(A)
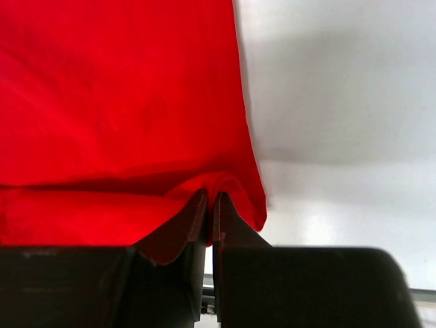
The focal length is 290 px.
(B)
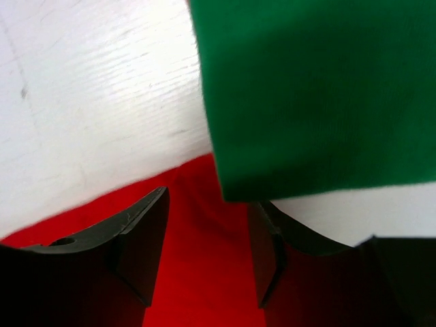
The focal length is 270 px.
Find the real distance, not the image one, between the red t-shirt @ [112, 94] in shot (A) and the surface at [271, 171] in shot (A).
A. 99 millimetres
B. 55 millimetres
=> A
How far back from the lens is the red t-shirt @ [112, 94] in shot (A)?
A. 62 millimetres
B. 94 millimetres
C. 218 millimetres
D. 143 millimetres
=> D
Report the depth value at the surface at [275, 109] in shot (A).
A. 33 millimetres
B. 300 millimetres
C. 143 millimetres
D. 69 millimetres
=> C
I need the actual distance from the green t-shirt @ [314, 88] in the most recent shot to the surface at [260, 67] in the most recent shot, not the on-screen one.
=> 17 millimetres.
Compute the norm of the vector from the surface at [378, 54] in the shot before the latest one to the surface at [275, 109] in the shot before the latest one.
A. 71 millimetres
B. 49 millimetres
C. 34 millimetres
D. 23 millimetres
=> B
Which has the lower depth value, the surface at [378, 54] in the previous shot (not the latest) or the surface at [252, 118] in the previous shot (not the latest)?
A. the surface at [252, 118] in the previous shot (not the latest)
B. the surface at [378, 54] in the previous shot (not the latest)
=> B
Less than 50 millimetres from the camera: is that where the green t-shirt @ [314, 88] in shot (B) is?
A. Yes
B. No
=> B
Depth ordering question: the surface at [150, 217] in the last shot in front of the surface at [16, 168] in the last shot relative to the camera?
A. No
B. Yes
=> B
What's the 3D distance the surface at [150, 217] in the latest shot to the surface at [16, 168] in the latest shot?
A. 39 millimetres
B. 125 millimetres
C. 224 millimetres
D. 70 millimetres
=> B
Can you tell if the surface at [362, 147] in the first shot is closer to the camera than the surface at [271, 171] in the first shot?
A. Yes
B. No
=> A
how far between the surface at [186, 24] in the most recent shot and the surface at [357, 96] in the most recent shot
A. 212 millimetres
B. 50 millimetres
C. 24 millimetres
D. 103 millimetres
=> D
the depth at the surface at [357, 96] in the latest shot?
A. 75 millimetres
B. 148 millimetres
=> A
